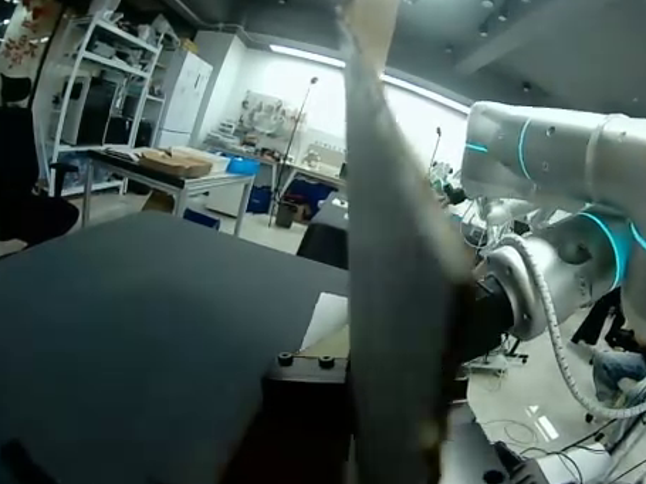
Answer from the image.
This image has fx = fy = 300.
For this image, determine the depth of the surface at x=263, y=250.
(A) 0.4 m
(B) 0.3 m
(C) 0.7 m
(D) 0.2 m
C
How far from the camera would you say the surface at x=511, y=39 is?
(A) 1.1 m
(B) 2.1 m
B
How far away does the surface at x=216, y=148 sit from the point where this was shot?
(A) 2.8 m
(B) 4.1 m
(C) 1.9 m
B
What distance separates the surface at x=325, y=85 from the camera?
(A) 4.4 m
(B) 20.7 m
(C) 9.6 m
A
